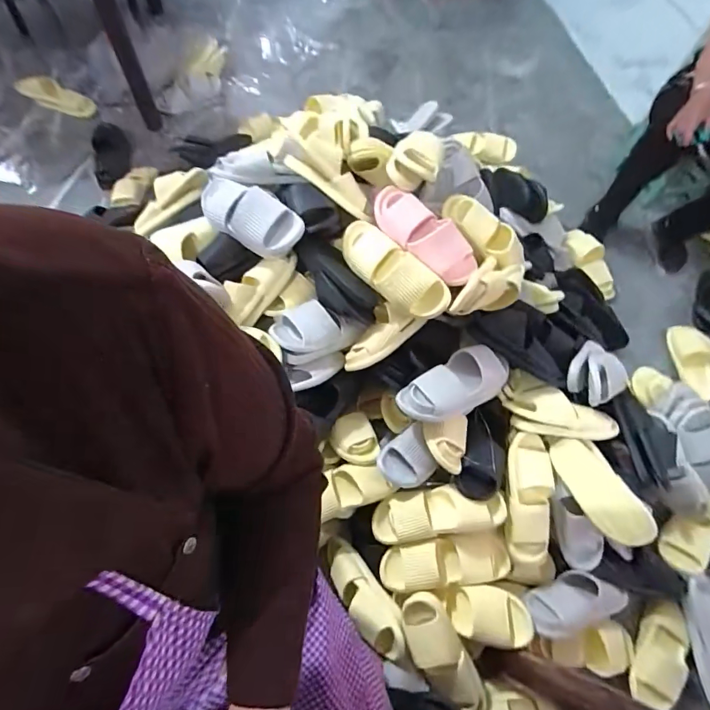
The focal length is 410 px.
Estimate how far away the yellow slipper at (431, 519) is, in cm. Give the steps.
Edge pixels: (372, 522), (505, 502)
Actual size across the line of sight ≈ 30.2 cm
Size in the image = √((505 - 372)² + (522 - 502)²) = 134 px
Depth = focal length × actual size / size in the image = 410 × 30.2 / 134 = 92.4 cm
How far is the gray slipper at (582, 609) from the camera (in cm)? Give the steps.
Edge pixels: (535, 631), (625, 591)
Actual size across the line of sight ≈ 22.7 cm
Size in the image = √((625 - 535)² + (631 - 591)²) = 98 px
Depth = focal length × actual size / size in the image = 410 × 22.7 / 98 = 95.0 cm
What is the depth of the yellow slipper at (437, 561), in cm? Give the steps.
Edge pixels: (379, 571), (509, 554)
Actual size across the line of sight ≈ 29.2 cm
Size in the image = √((509 - 379)² + (571 - 554)²) = 131 px
Depth = focal length × actual size / size in the image = 410 × 29.2 / 131 = 91.4 cm
